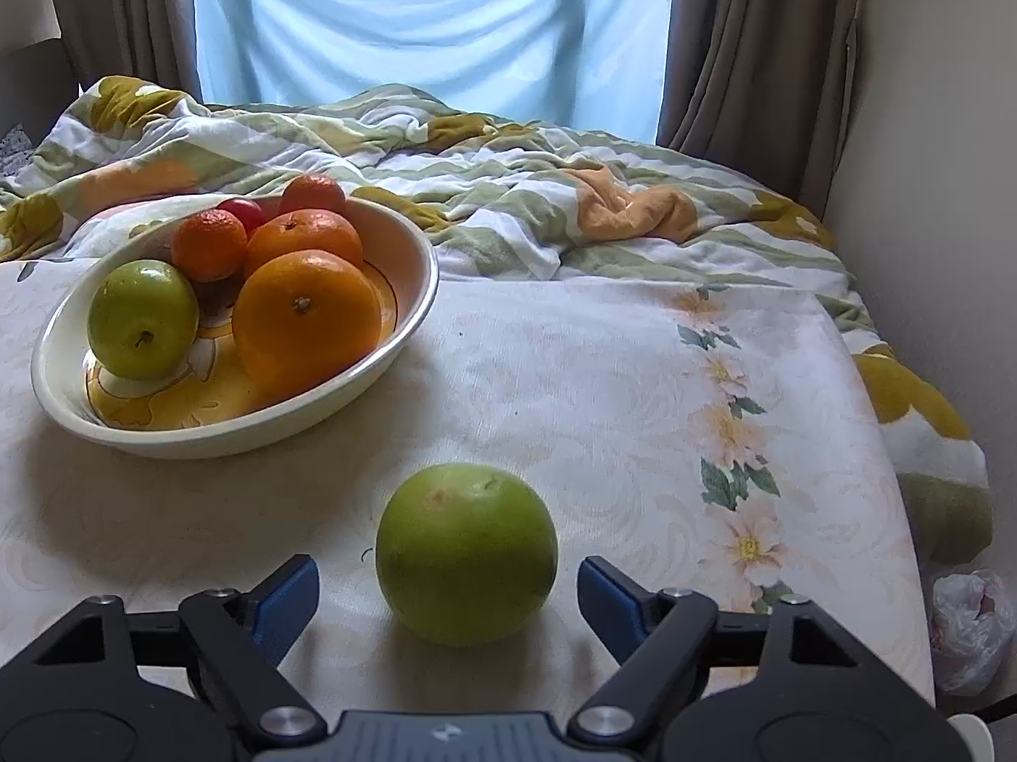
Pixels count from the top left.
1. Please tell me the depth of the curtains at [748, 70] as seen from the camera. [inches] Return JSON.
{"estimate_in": 33.7}
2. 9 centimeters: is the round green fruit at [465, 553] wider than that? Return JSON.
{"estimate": false}
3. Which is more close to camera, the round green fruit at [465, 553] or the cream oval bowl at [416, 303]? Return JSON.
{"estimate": "round green fruit"}
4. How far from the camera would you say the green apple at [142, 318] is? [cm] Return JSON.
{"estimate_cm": 19.2}
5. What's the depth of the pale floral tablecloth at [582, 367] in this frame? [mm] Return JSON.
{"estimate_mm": 239}
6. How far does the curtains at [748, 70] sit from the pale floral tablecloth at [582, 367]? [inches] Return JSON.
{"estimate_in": 46.5}
